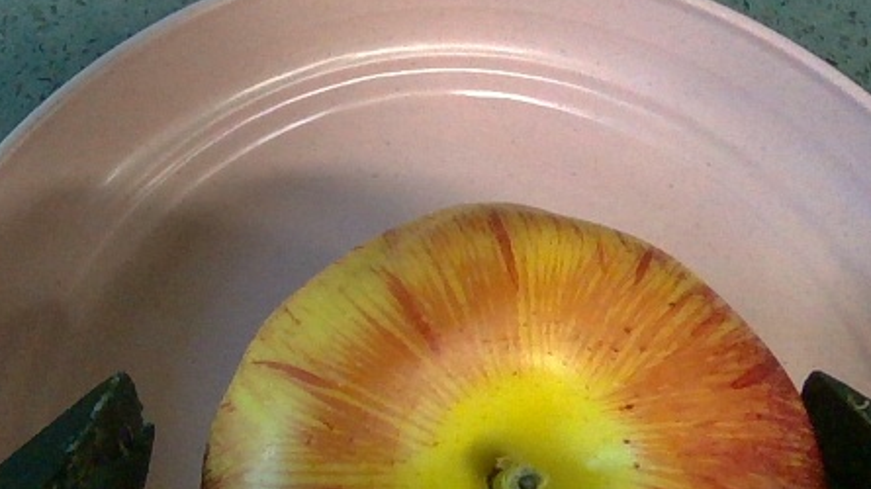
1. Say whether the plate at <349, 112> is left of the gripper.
Yes.
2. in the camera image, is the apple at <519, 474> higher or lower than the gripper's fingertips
Lower.
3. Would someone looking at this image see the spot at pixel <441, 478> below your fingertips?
Yes.
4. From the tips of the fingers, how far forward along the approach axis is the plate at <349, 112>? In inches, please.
Roughly 2.8 in.
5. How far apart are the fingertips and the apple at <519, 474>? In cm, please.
Roughly 2.7 cm.
